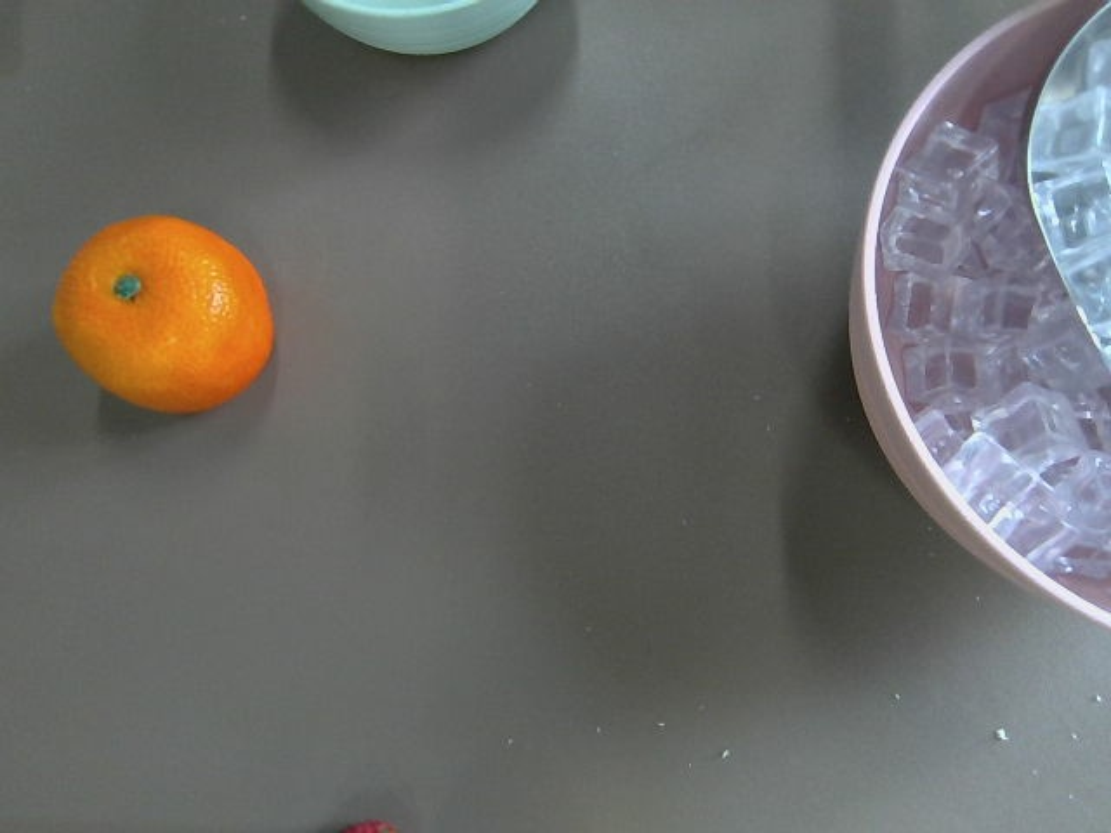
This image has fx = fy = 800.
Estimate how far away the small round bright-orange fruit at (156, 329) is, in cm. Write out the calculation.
Physical span: about 6.8 cm
Edges: (114, 394), (219, 237)
Span in the image = sqrt((219 - 114)^2 + (394 - 237)^2) = 189 px
Distance from the camera = focal length * physical span / span in the image = 800 * 6.8 / 189 = 28.8 cm
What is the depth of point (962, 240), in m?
0.27
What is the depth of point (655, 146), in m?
0.34
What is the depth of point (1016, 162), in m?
0.25
